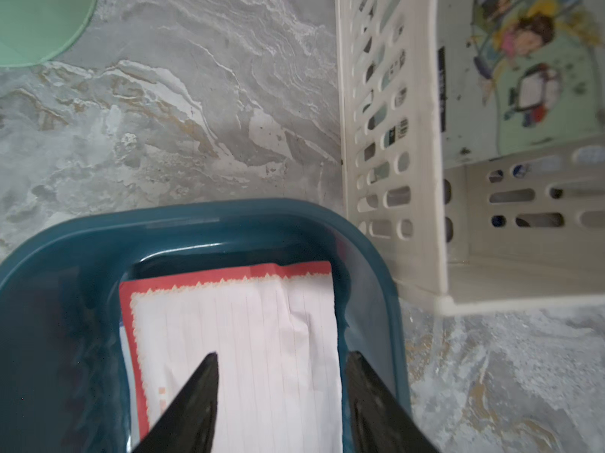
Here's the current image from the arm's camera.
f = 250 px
<question>pixel column 567, row 412 further than 0.09 m from cam
Write 1 for yes and 0 for no.</question>
<answer>1</answer>
<question>depth of pixel column 148, row 65
Report lengths in meters.</question>
<answer>The camera is 0.157 m from pixel column 148, row 65.</answer>
<question>How long would a straight line from pixel column 167, row 133 to pixel column 427, row 93 be in meters?</question>
<answer>~0.149 m</answer>
<question>what is distance of pixel column 215, row 280 to the camera
Report lengths in meters.</question>
<answer>Maybe 0.143 m.</answer>
<question>Compute the depth of pixel column 166, row 30 in camera coordinates. Report lengths in meters.</question>
<answer>Maybe 0.159 m.</answer>
<question>Tell me the distance from the camera to pixel column 94, row 50. Report lengths in meters.</question>
<answer>Maybe 0.153 m.</answer>
<question>Pixel column 167, row 133 or pixel column 427, row 93, farther from camera?</question>
<answer>I'd go with pixel column 167, row 133.</answer>
<question>what is distance between pixel column 215, row 280 and pixel column 166, row 30
Report lengths in meters.</question>
<answer>0.155 m or so.</answer>
